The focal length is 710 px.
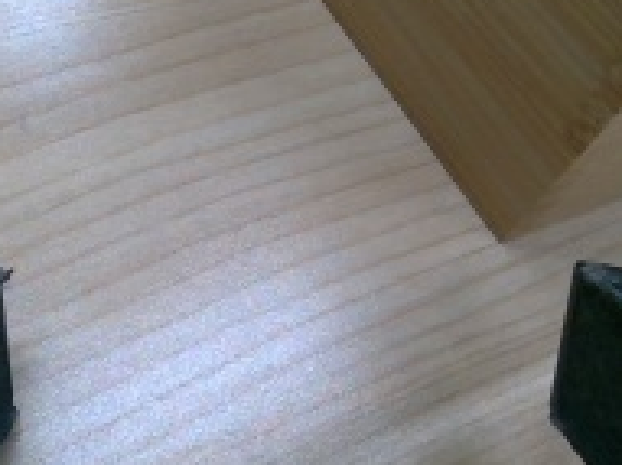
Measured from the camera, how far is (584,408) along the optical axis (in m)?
0.092

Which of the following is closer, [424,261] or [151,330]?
[151,330]

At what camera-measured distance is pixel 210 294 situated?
0.374 ft

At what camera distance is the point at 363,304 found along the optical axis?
12.1 cm

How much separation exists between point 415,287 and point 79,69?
7.5 cm

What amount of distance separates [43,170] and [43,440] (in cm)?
4.8

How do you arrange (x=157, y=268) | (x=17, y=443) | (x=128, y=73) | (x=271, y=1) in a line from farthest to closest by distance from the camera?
(x=271, y=1) → (x=128, y=73) → (x=157, y=268) → (x=17, y=443)

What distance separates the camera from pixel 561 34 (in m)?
0.116

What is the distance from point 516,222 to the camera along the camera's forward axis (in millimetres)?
132

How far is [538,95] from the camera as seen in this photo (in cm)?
12.2

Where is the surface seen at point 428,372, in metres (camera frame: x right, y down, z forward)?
(0.019, 0.023, 0.117)

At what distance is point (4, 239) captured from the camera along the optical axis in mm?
110

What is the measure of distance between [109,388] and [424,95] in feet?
0.272

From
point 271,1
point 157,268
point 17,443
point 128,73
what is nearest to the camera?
point 17,443

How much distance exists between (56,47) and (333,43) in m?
0.058

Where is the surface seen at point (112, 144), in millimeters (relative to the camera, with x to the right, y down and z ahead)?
(-36, -16, 126)

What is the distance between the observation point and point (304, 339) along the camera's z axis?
0.114 meters

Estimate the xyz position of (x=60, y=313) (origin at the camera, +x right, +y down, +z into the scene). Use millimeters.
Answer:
(-39, 13, 105)

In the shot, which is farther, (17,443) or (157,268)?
(157,268)

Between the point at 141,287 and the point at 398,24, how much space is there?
7.4cm

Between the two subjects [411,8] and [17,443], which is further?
[411,8]

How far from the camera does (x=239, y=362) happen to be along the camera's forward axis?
109mm

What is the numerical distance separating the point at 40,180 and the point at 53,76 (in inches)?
0.97
